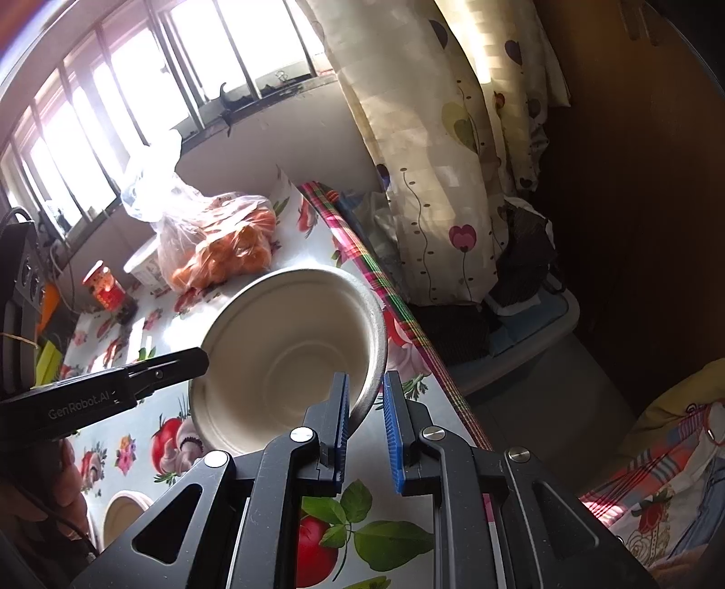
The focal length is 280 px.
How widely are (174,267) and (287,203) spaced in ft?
0.738

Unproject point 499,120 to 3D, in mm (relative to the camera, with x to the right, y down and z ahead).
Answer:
(348, -474, 525)

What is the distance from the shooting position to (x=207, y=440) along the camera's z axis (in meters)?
0.119

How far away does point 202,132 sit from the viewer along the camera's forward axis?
455mm

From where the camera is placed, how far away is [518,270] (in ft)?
1.583

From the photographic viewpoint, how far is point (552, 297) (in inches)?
21.88

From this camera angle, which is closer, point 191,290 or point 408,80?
point 408,80

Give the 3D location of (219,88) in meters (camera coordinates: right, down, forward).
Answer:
(-0.343, -0.523, 0.443)

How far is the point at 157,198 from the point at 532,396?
102.6cm

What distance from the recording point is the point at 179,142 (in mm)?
265

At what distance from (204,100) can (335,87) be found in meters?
0.324

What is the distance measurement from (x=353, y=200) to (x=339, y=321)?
0.519 meters

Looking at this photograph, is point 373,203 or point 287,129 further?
point 373,203

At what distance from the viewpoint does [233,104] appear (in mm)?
464

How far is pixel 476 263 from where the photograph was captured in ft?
1.262

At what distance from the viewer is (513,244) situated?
0.456 metres

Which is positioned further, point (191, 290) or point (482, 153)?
point (191, 290)
